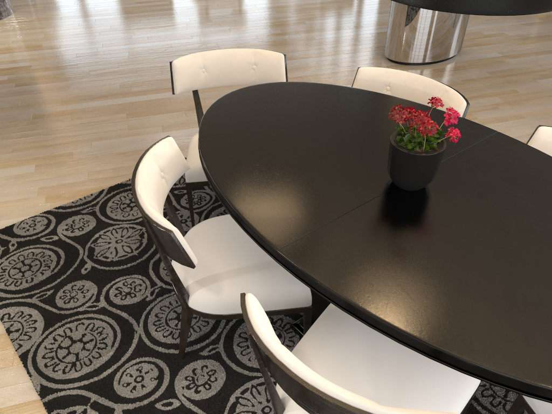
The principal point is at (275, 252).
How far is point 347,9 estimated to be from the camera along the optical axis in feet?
19.4

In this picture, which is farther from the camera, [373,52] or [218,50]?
[373,52]

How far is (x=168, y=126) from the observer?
3664 millimetres

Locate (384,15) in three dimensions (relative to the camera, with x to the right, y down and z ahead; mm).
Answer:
(1299, -2845, 5721)

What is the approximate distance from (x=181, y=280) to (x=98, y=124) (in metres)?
2.34

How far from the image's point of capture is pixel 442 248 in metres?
1.46

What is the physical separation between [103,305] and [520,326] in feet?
5.91

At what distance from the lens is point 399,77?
240 centimetres

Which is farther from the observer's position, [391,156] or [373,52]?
[373,52]

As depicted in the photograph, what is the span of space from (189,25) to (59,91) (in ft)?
6.58

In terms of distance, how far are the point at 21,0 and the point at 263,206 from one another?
6.50 metres

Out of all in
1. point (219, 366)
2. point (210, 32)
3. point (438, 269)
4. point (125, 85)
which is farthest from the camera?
point (210, 32)

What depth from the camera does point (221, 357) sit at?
2.07m

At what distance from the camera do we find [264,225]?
1545 millimetres

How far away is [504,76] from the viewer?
436 cm

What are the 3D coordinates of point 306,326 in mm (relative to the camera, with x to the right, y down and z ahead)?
(126, 299, 1928)

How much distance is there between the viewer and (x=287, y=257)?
56.4 inches

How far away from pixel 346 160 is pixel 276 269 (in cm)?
50

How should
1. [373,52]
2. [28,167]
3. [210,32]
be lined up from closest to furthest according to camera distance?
[28,167] < [373,52] < [210,32]

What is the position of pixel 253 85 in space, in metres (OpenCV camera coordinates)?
(-0.11, -0.83, 2.36)

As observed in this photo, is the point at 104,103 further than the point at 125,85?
No

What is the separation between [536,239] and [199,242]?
1249mm

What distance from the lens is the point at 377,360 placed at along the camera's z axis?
5.06 ft
